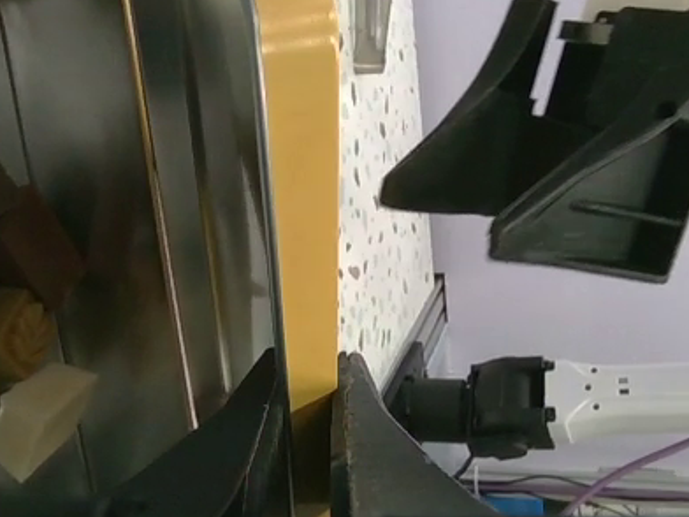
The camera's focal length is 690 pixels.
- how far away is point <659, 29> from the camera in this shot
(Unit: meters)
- 0.265 meters
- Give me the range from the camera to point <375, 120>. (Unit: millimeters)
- 648 millimeters
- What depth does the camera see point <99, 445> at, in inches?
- 9.6 inches
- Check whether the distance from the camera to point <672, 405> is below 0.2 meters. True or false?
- false
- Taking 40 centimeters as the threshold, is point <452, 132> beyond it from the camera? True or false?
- false
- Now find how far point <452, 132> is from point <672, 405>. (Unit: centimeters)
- 40.2 centimeters
